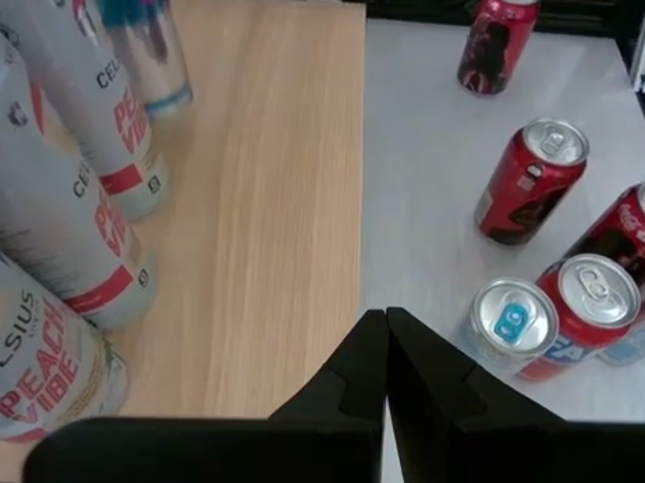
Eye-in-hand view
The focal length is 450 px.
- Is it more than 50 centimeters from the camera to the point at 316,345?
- no
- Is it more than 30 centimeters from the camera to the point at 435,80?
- yes
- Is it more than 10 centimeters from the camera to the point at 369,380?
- no
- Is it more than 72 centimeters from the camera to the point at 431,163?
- no
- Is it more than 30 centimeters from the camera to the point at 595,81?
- yes
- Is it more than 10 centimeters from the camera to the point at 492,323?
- yes
